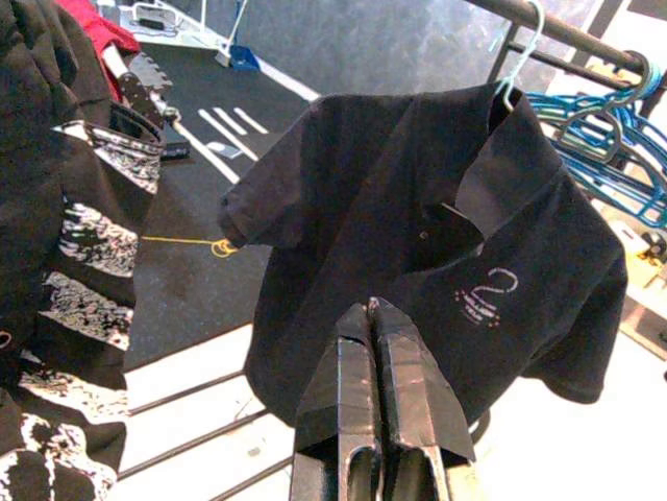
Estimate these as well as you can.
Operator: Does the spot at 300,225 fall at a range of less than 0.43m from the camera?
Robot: No.
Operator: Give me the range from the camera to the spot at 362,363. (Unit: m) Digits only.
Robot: 0.080
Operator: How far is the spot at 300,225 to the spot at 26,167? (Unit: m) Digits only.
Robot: 0.346
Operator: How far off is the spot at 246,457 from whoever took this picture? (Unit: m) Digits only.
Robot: 0.828
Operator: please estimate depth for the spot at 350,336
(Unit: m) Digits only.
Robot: 0.088
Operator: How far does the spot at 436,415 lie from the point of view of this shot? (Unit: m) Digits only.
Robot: 0.069
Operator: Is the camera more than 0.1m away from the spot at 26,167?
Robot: Yes.
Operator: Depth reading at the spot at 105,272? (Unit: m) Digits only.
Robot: 0.312
